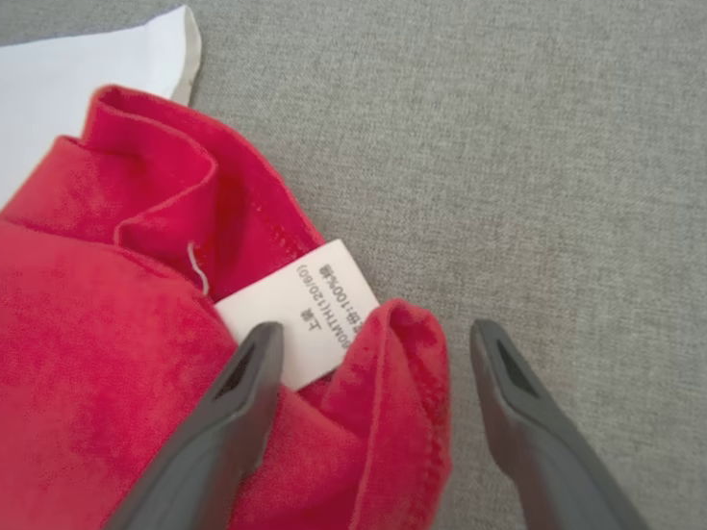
Is the spot at pixel 563,272 or is the spot at pixel 338,67 the farther one from the camera?
Answer: The spot at pixel 338,67.
From where this photo was taken, how far away is the spot at pixel 581,147? (in cm)
Answer: 12.8cm.
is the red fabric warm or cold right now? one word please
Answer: unknown
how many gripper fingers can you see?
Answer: two fingers
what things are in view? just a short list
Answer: red fabric, a white tag, something white in the corner, a grey surface and gripper fingers
I want to know how far the spot at pixel 514,269 is from the camera. (in cm)
Answer: 12.0cm.
Camera distance of the white care label at 302,309? (in cm)
Answer: 10.2cm.
